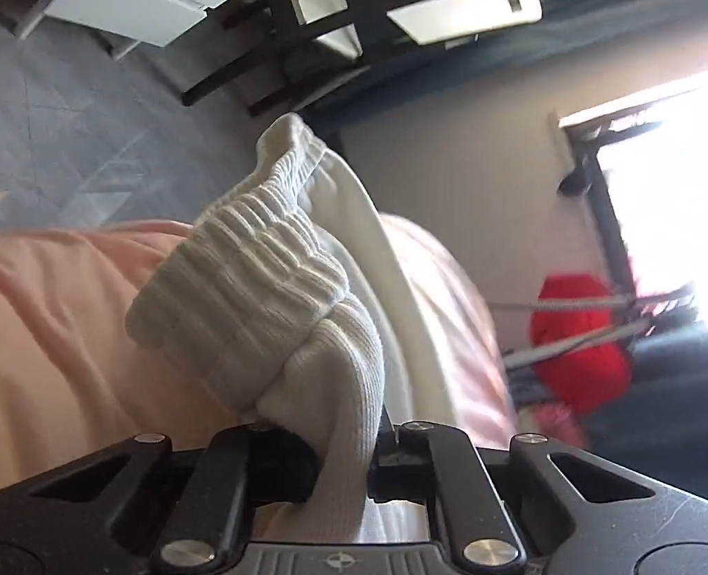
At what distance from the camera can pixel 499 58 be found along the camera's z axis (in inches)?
63.47

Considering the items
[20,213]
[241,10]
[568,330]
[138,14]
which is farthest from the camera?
[241,10]

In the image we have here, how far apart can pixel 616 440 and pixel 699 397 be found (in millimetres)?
326

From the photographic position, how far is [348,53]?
133.9cm

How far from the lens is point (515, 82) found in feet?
5.510

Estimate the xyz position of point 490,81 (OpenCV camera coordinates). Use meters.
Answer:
(0.493, -0.739, 1.714)

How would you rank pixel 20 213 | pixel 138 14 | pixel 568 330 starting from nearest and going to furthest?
1. pixel 20 213
2. pixel 138 14
3. pixel 568 330

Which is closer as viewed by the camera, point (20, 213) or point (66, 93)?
point (20, 213)

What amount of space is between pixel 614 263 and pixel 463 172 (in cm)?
62.4

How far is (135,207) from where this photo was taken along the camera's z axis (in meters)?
1.052

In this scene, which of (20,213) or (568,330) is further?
(568,330)

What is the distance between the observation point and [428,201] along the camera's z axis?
1837mm

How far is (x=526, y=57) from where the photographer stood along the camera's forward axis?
1579 millimetres

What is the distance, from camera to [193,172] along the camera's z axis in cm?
125.4

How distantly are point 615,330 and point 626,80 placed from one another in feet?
3.191

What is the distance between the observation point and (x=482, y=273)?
1.775 metres

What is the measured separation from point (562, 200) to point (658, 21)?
755 mm

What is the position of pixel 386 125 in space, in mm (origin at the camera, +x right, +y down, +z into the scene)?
(125, -606, 1876)

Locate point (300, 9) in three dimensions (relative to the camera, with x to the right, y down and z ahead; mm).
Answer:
(-127, -671, 1116)

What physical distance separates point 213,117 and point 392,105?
27.64 inches

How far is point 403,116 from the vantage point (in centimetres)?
184.8

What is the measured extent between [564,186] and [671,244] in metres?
0.477

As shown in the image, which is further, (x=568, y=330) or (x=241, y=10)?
(x=241, y=10)
